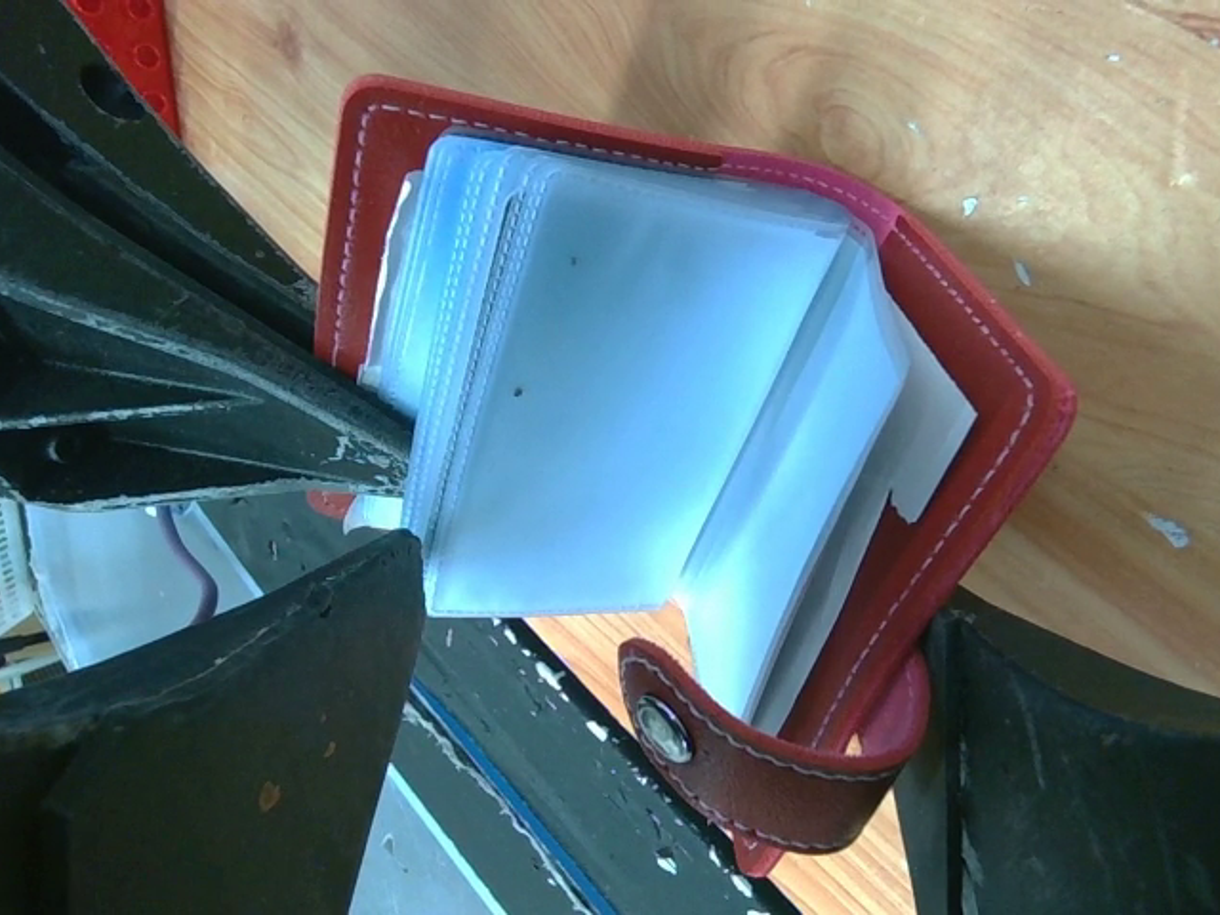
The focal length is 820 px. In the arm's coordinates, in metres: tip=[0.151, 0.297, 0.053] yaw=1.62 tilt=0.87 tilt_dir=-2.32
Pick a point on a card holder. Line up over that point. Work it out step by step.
Card holder: pixel (778, 786)
Going straight down, the gripper lands at: (642, 550)
Offset right in the picture ≈ 0.051 m
Offset up in the picture ≈ -0.007 m
Picture right, in the arm's axes = (cos(yaw), sin(yaw)) = (cos(1.62), sin(1.62)) = (-0.049, 0.999)
Picture up, in the arm's axes = (-sin(yaw), cos(yaw)) = (-0.999, -0.049)
Move = offset right × picture right + offset up × picture up = 0.051 × (-0.049, 0.999) + (-0.007) × (-0.999, -0.049) = (0.004, 0.051) m
Goal = tip + move = (0.151, 0.297) + (0.004, 0.051) = (0.155, 0.348) m
Length of the move = √(0.004² + 0.051²) = 0.051 m
Lined up before moving (within 0.02 m)? 0.051 ≥ 0.02, so no
